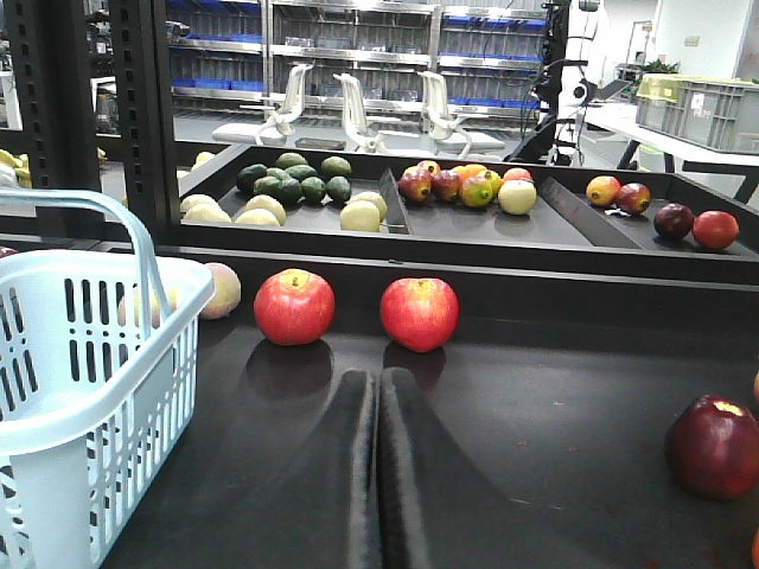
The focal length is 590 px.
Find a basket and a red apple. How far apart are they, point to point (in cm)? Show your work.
Basket: at (96, 409), depth ≈ 33.7 cm
Red apple: at (293, 305), depth ≈ 68.9 cm
Offset in the image plane ≈ 7.2 cm
Depth offset = 68.9 - 33.7 = 35.2 cm
Straight-line distance = sqrt(offset in the image plane^2 + depth offset^2) = sqrt(7.2^2 + 35.2^2) = 35.9 cm
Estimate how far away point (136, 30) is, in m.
0.750
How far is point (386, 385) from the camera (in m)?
0.107
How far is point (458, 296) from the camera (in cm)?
83.1
